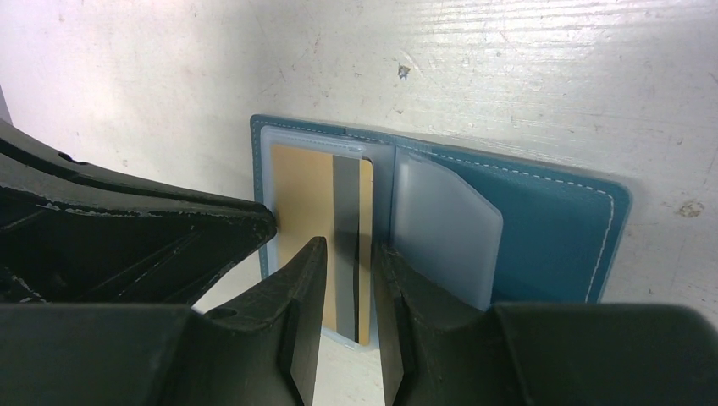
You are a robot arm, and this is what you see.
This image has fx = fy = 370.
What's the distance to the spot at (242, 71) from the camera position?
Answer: 0.182 metres
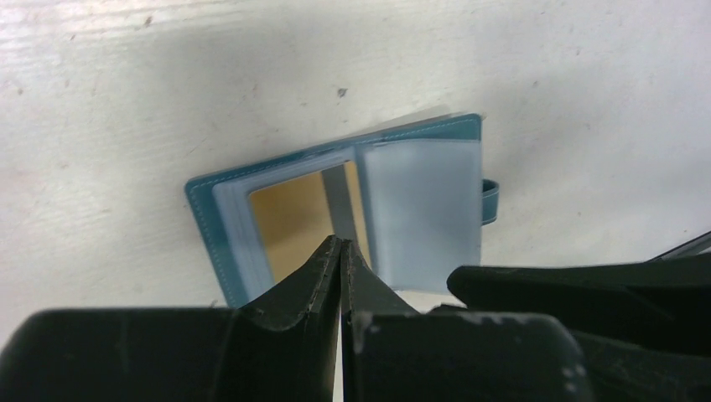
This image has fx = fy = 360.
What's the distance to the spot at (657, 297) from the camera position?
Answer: 0.116 metres
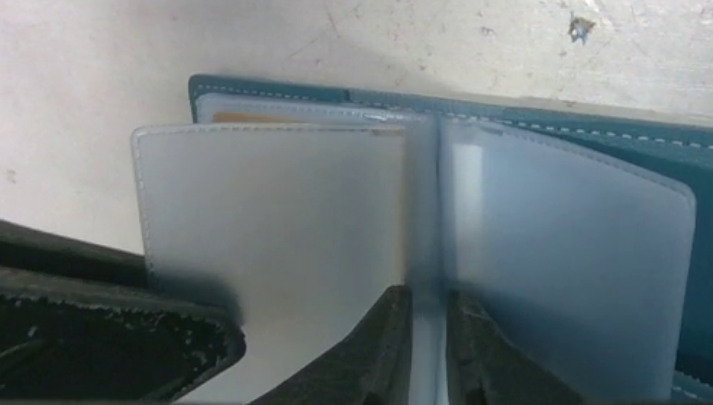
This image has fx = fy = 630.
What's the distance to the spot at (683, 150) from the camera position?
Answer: 0.109 metres
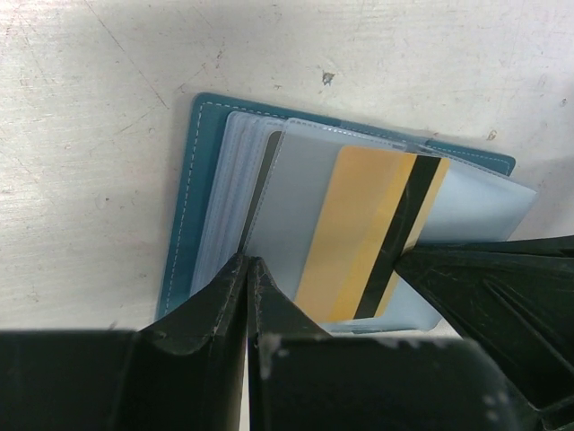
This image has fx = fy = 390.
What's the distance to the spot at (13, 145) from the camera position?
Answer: 0.118 metres
